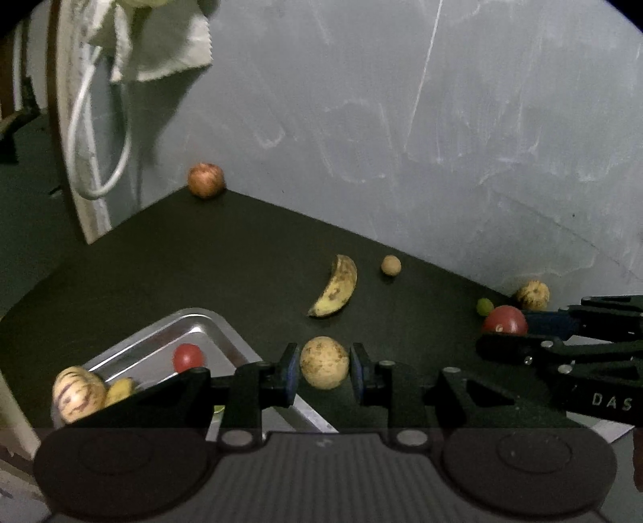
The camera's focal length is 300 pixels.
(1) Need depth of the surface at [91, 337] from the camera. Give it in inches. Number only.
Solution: 9.5
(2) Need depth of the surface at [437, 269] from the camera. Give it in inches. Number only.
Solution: 17.0
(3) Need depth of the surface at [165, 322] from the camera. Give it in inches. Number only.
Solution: 10.4
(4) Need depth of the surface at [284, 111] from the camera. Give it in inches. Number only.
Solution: 15.5
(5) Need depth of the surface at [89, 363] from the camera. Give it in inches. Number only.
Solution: 8.1
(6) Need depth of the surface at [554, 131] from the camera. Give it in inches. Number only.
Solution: 10.3
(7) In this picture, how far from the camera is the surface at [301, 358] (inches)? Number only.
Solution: 5.6
